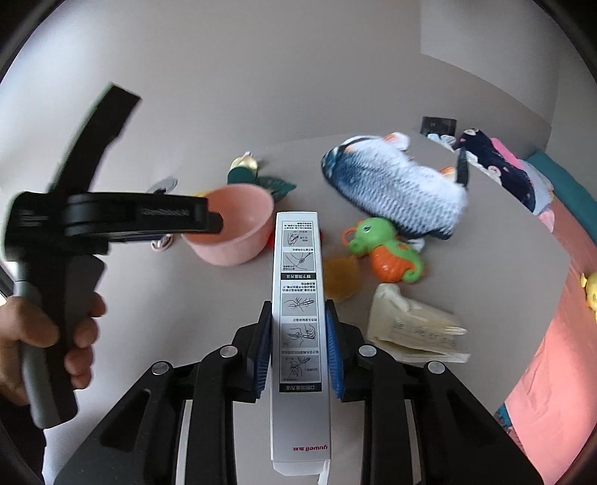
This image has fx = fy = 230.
Is the surface at <355, 217> or the long white carton the nearer one? Reply in plain English.

The long white carton, I think.

Locate a cream packet with one point.

<410, 328>

What's the additional depth of the surface at <289, 86> compared with the surface at <434, 356>? Reply in plain English.

About 21.1 cm further away.

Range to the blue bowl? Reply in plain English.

I can't find the blue bowl in this picture.

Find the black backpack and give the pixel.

I can't tell, because I don't see any black backpack.

Check whether the camera can see a green toy seahorse.

yes

